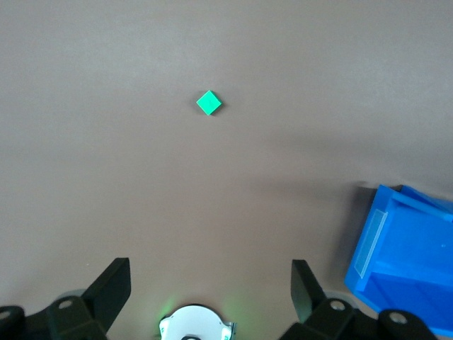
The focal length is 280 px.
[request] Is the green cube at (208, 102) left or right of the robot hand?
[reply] left
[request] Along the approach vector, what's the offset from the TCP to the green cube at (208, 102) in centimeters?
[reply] 37.8
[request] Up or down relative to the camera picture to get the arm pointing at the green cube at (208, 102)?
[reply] up
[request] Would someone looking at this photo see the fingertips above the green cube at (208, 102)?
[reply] no
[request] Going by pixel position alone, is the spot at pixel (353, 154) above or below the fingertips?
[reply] above
